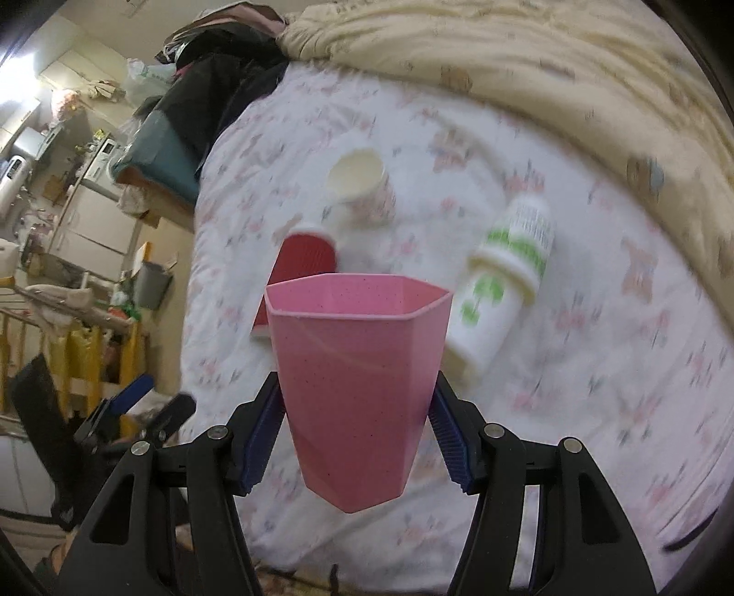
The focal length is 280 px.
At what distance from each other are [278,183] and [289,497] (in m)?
0.447

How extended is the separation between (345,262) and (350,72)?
468mm

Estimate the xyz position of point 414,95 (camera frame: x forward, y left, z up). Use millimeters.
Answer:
(358, -96, 340)

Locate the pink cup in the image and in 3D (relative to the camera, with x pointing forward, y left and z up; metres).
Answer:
(356, 381), at (0.083, 0.000, -0.023)

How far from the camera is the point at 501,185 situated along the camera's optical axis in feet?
0.872

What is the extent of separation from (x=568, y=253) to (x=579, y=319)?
64 millimetres

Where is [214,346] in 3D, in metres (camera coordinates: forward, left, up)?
(0.366, 0.201, -0.059)

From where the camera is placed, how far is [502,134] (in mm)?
267

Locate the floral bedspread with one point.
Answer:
[597,390]

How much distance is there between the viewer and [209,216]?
0.452 meters

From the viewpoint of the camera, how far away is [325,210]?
363mm

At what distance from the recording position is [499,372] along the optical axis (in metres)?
0.225

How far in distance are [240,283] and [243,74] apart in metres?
0.855

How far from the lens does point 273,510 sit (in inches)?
10.18

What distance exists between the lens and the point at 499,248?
7.79 inches

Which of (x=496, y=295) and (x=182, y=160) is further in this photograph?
(x=182, y=160)

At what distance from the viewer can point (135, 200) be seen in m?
0.642

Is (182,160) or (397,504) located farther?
(182,160)

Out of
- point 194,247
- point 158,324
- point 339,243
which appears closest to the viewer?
point 339,243
